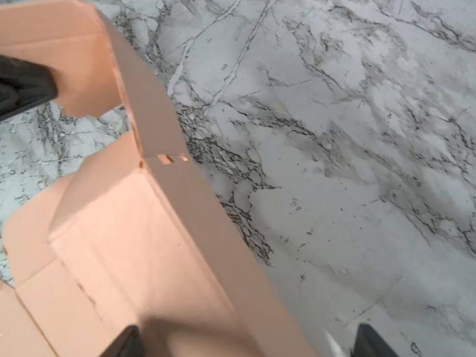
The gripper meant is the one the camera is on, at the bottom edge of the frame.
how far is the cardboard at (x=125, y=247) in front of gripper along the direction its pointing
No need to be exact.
12 mm.
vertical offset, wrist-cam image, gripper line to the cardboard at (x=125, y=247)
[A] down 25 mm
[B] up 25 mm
[B]
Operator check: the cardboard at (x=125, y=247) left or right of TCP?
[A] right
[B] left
[B]
